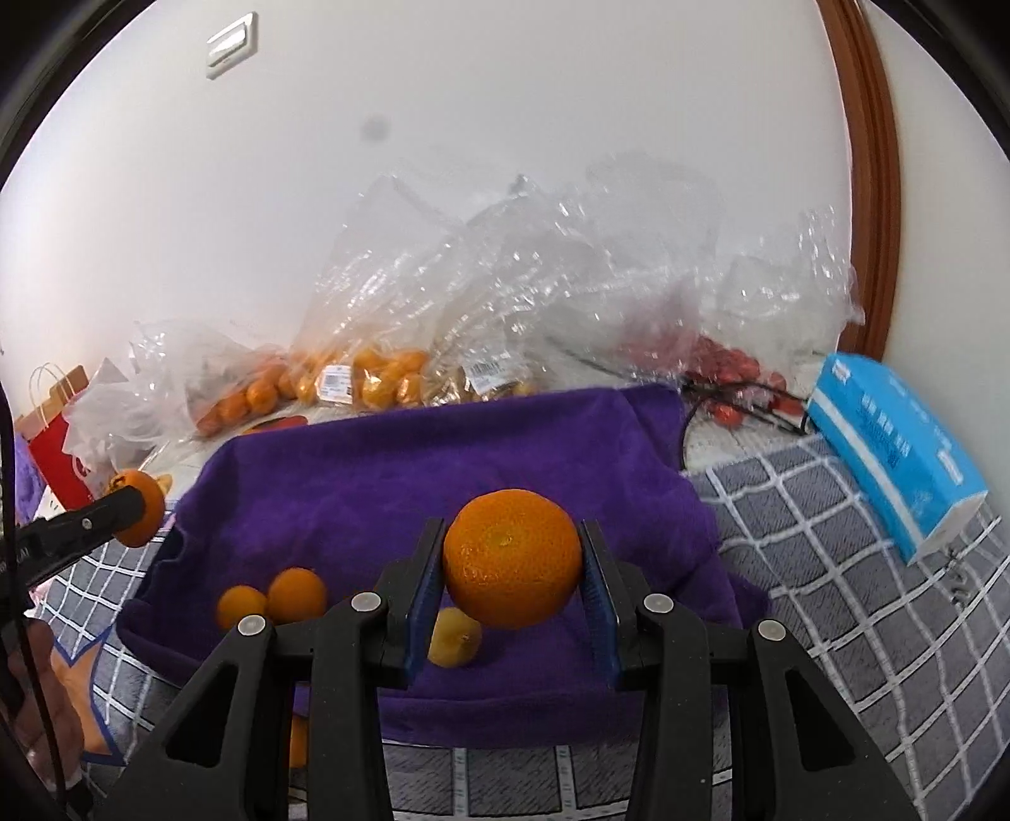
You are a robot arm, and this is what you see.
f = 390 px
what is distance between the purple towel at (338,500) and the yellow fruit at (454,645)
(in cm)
15.3 centimeters

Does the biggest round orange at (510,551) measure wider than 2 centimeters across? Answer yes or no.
yes

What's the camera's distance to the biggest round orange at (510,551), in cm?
9.2 centimeters

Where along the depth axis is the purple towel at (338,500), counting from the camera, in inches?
9.9 inches

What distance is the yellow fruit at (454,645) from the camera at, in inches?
5.6 inches

